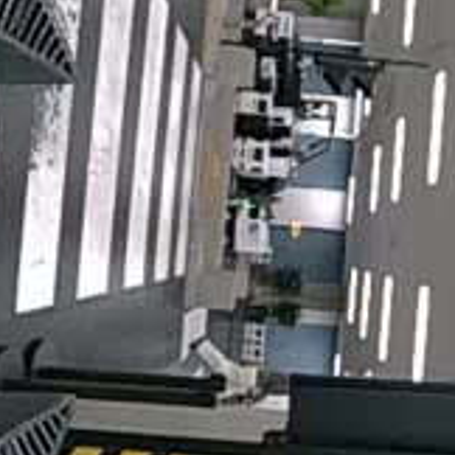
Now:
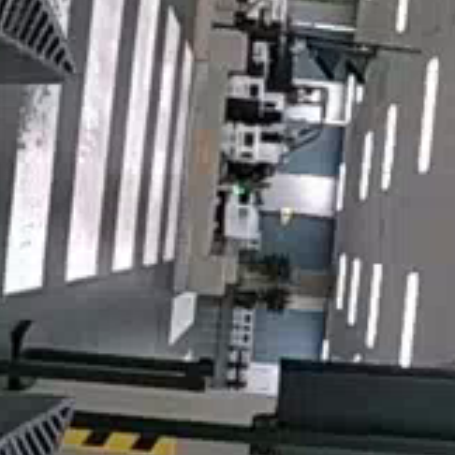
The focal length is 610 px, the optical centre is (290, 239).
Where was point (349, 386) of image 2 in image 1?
[361, 401]
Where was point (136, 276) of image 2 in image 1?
[147, 293]
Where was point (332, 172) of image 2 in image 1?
[342, 185]
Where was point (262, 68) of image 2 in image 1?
[270, 84]
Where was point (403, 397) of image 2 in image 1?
[414, 412]
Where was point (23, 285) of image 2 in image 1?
[35, 303]
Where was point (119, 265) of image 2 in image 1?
[130, 282]
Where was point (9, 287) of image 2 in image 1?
[21, 306]
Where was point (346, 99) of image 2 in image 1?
[355, 113]
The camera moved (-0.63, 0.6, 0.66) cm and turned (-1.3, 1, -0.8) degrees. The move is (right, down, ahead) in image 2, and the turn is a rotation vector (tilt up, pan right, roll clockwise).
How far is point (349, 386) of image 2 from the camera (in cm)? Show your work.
In image 1: (361, 401)
Lens distortion: small
Without the rotation = (361, 401) rotated by (1.3, -1, 0.8) degrees = (348, 387)
Parallax in x = 348 - 349 = -1 px, too small to triangulate
Depth by eye ≈ 174.9 cm
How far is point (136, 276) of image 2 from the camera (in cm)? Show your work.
In image 1: (147, 293)
Lens distortion: small
Without the rotation = (147, 293) rotated by (1.3, -1, 0.8) degrees = (135, 277)
Parallax in x = 135 - 136 = -1 px, too small to triangulate
Depth by eye ≈ 492.6 cm
